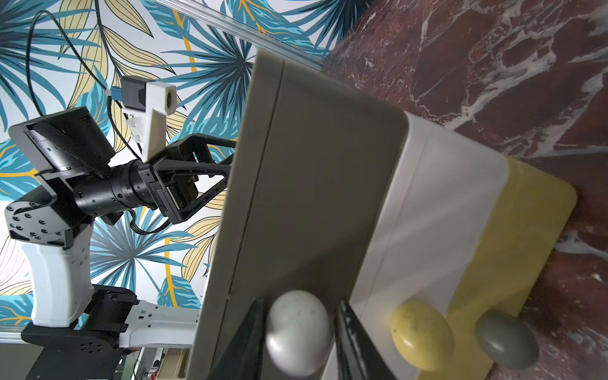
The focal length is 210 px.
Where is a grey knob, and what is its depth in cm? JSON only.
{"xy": [507, 339], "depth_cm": 12.7}
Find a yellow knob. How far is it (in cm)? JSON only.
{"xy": [421, 336], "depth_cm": 10.5}
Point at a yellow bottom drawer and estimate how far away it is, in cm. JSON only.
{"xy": [513, 246], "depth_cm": 13.2}
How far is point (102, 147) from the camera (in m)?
0.26
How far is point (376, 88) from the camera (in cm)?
39.4
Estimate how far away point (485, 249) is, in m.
0.13
